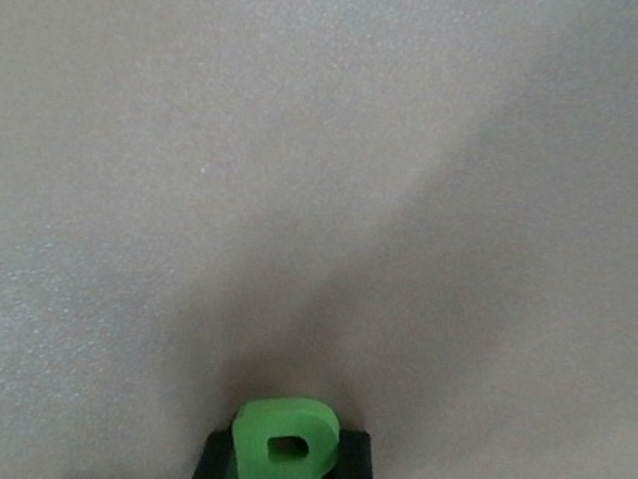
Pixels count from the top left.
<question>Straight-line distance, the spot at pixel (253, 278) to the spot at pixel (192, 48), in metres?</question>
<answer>roughly 0.054 m</answer>
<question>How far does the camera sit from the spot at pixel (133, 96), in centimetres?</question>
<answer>roughly 14.5 cm</answer>
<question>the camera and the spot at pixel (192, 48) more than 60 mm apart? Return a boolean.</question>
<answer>true</answer>
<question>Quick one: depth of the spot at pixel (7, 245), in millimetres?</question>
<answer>roughly 151 mm</answer>
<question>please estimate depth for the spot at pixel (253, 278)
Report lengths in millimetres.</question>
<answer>roughly 152 mm</answer>
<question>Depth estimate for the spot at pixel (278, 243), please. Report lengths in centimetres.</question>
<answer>roughly 15.1 cm</answer>
